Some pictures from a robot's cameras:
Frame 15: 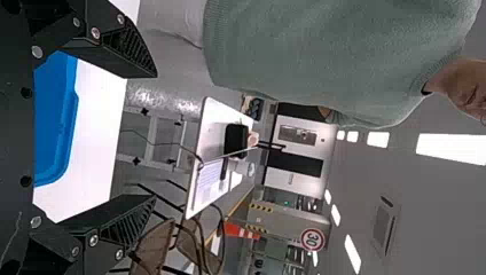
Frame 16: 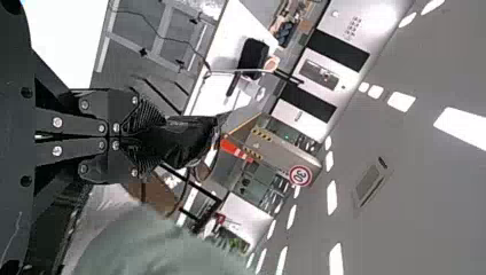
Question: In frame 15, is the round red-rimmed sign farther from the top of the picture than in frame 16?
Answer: yes

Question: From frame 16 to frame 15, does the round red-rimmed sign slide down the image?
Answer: yes

